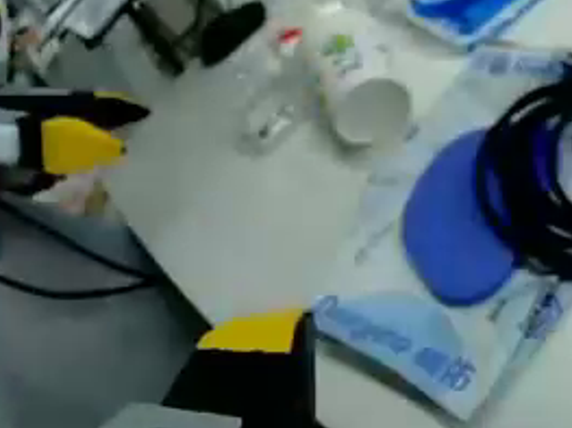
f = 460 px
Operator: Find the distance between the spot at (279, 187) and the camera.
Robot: 33.6 cm
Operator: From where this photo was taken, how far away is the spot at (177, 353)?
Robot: 33.5 cm
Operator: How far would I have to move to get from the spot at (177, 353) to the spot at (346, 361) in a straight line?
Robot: 15.5 cm
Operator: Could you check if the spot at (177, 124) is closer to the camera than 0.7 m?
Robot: yes
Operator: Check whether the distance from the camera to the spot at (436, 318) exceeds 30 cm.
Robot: no
